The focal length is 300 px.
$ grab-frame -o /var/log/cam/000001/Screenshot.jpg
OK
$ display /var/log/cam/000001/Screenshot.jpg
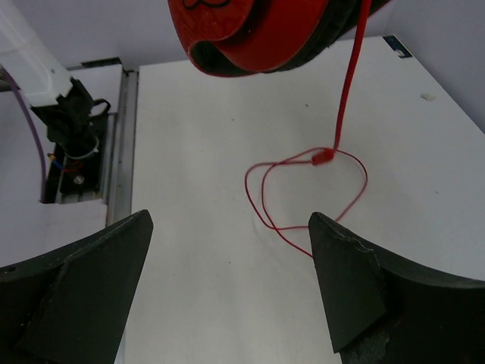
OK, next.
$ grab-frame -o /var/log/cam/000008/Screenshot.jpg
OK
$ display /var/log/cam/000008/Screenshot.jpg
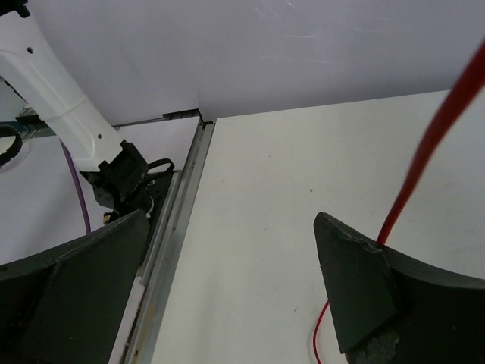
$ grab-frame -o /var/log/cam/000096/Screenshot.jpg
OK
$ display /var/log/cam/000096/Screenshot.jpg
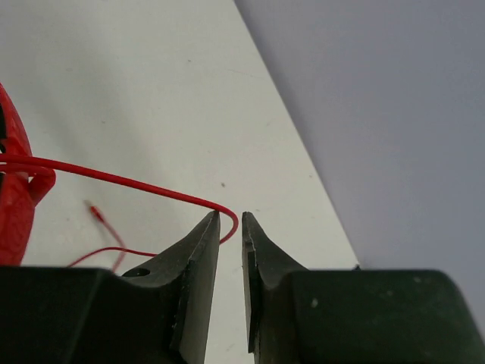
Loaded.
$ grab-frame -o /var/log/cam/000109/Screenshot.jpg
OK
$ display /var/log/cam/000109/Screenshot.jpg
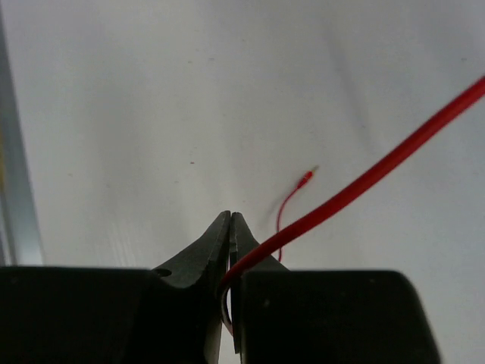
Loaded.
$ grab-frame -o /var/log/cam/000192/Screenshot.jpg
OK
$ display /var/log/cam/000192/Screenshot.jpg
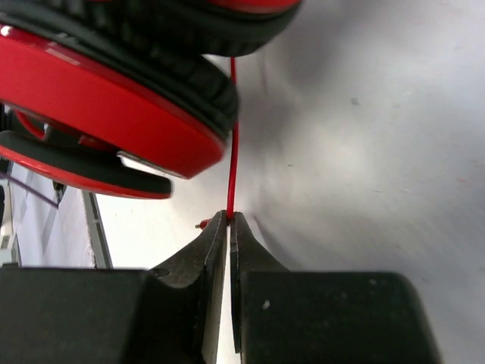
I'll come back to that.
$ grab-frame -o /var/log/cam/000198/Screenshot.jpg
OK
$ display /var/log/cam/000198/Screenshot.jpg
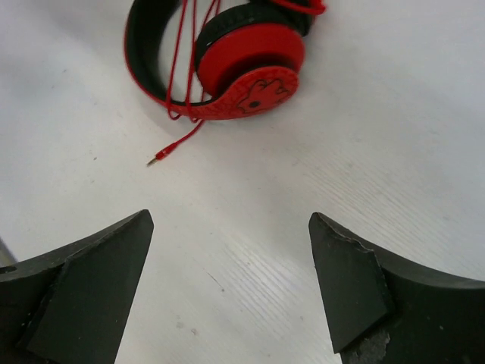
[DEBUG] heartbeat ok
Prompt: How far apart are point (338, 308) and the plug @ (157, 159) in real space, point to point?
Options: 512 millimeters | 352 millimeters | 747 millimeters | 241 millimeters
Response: 241 millimeters

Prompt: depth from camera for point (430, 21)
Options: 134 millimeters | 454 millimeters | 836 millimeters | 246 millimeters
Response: 246 millimeters

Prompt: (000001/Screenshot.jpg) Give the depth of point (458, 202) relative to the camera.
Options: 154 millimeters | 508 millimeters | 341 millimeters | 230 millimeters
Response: 508 millimeters

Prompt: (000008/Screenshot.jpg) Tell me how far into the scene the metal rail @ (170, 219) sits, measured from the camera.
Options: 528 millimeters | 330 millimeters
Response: 528 millimeters

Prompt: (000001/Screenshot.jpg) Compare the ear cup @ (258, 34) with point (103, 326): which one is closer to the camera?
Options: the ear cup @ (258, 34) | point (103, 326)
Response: point (103, 326)

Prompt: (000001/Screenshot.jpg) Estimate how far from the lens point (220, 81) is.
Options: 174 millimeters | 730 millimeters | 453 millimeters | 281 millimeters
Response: 730 millimeters

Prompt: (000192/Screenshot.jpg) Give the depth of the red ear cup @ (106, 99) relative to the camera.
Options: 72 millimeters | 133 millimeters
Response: 72 millimeters

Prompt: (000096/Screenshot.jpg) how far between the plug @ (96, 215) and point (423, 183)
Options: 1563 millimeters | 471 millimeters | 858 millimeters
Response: 471 millimeters

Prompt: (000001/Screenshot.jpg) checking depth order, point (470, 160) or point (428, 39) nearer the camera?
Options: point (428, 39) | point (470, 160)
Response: point (470, 160)

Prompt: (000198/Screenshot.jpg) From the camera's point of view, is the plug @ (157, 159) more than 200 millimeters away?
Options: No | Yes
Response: Yes

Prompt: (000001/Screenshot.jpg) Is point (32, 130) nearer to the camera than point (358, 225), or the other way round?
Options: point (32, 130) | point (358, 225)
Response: point (358, 225)

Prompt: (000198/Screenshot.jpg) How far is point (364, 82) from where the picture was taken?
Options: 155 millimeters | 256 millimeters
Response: 256 millimeters

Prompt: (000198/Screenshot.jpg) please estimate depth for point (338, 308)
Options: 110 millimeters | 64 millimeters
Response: 110 millimeters

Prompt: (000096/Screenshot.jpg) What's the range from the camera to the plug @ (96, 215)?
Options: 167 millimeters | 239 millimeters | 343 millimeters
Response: 343 millimeters

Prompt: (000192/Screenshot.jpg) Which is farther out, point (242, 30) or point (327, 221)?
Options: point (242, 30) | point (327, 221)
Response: point (327, 221)

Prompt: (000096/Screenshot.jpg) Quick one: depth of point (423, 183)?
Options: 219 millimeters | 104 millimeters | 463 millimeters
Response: 463 millimeters

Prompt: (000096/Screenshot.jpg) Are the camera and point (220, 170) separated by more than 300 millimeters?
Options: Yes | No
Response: Yes

